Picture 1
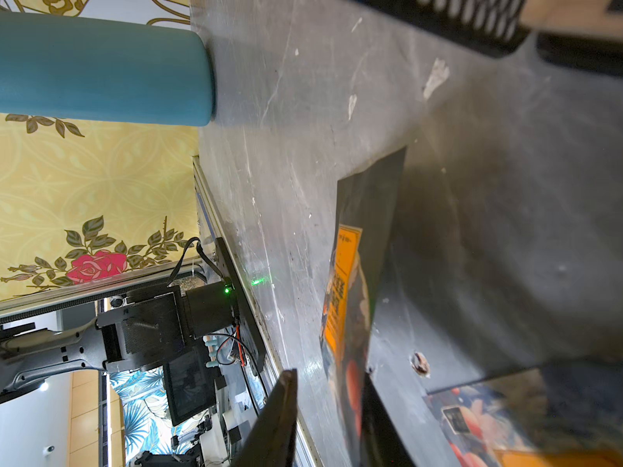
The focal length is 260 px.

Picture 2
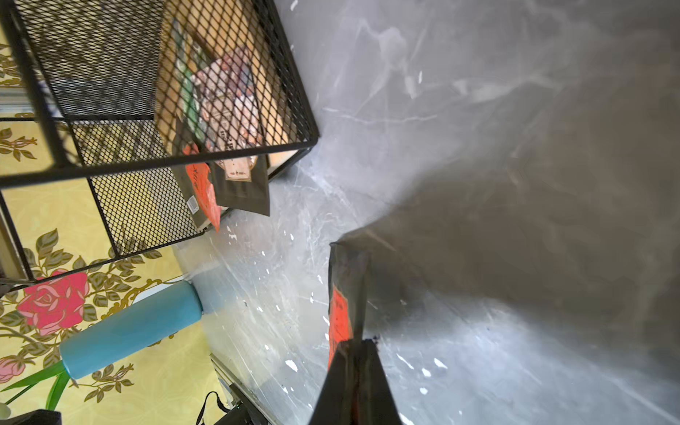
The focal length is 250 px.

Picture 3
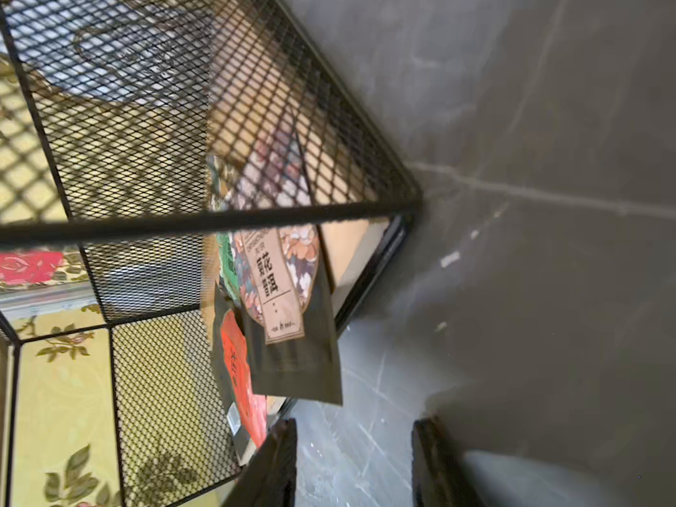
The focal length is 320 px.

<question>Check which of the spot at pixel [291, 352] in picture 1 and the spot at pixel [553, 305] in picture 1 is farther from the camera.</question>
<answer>The spot at pixel [291, 352] in picture 1.</answer>
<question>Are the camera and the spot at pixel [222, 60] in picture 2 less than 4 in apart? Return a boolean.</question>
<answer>False</answer>
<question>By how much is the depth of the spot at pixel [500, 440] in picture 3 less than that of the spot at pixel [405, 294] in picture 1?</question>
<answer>1.5 in.</answer>
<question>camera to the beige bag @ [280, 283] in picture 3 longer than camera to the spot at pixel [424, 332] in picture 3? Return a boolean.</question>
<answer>True</answer>
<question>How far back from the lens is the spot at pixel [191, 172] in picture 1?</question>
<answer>22.4 in.</answer>
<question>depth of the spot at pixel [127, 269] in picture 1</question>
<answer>25.7 in.</answer>
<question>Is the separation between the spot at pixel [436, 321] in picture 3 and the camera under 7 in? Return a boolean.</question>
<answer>True</answer>
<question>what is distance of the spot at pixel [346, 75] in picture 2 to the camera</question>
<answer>4.2 in.</answer>
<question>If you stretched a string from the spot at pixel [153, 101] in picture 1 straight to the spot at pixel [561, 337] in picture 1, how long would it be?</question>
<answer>14.4 in.</answer>
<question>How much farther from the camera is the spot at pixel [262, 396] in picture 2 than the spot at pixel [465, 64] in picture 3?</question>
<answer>13.3 in.</answer>
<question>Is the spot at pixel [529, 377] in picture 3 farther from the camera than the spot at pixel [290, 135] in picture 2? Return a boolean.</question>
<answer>False</answer>
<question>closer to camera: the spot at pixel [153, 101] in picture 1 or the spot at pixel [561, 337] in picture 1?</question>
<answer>The spot at pixel [561, 337] in picture 1.</answer>
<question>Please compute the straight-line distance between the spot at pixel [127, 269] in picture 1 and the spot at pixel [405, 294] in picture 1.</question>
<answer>28.8 in.</answer>
